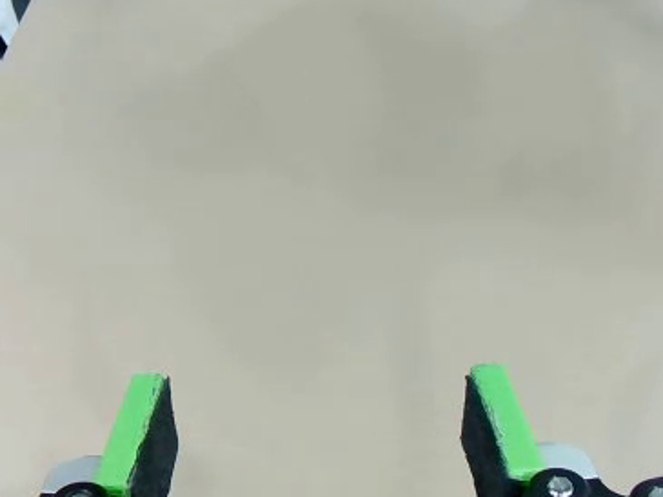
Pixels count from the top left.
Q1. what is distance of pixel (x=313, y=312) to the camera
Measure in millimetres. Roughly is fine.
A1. Roughly 391 mm

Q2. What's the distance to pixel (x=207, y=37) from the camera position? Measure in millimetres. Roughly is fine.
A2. Roughly 494 mm

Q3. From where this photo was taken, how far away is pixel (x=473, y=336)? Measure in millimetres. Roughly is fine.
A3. Roughly 386 mm

